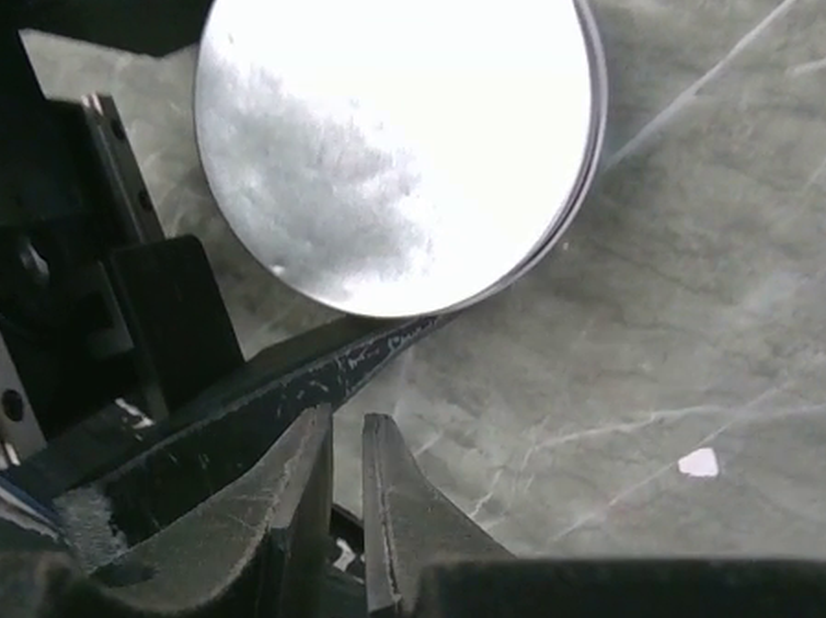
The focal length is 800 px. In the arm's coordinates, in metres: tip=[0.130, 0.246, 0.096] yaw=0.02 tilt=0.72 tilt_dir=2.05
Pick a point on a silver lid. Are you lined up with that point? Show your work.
Silver lid: pixel (401, 65)
Spot straight below the gripper: (467, 327)
Error right in the picture ≈ 0.005 m, ignoring height (the point only appears left of the landing spot because of the viewpoint)
Error up in the picture ≈ 0.066 m
Picture right, in the arm's axes = (cos(yaw), sin(yaw)) = (cos(0.02), sin(0.02)) = (1.000, 0.020)
Picture up, in the arm's axes = (-sin(yaw), cos(yaw)) = (-0.020, 1.000)
Move = error right * picture right + error up * picture up = 0.005 * (1.000, 0.020) + 0.066 * (-0.020, 1.000) = (0.004, 0.066) m
New position = tip + move = (0.130, 0.246) + (0.004, 0.066) = (0.134, 0.312) m
Length of the move = sqrt(0.004^2 + 0.066^2) = 0.066 m
Lined up (within 0.02 m)? 0.066 >= 0.02, so no
